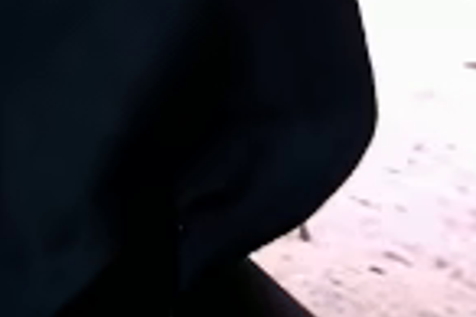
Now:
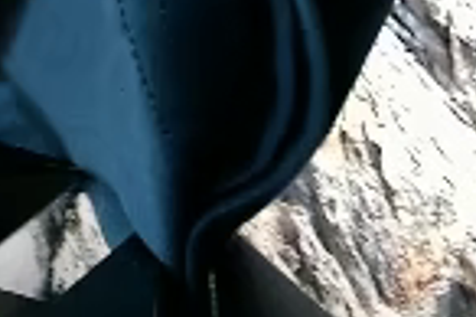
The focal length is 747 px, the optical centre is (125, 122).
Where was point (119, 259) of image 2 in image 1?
on the gripper
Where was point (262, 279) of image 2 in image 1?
on the gripper
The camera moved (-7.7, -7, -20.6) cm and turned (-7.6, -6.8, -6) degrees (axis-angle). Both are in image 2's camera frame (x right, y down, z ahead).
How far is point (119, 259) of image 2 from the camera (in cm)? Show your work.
In image 1: it moves with the camera, so can't triangulate
Estimated depth ≈ 13.7 cm
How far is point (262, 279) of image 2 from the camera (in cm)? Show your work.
In image 1: it moves with the camera, so can't triangulate
Estimated depth ≈ 12.8 cm
